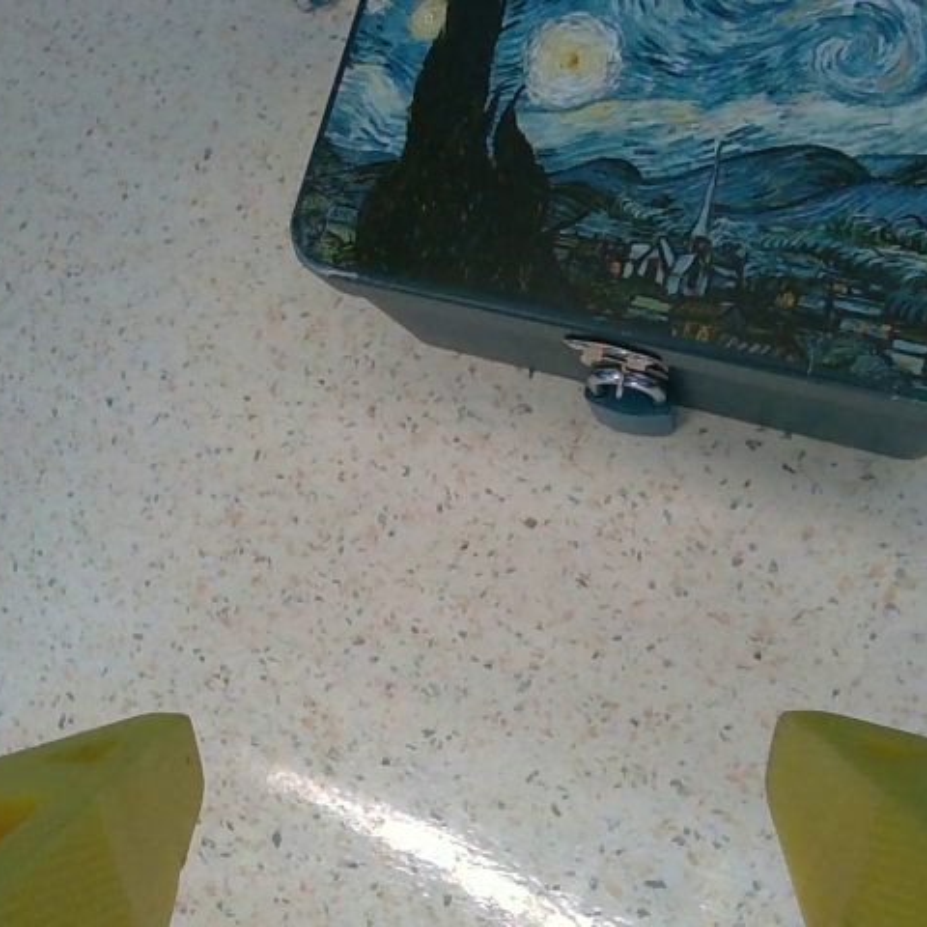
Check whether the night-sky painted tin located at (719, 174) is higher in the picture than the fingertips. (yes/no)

Yes

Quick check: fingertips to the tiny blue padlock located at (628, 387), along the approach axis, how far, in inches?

4.7 inches

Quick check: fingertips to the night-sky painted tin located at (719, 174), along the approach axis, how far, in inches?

4.1 inches

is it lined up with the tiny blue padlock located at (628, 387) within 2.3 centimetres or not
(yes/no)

No

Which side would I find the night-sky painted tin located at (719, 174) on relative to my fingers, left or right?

Right

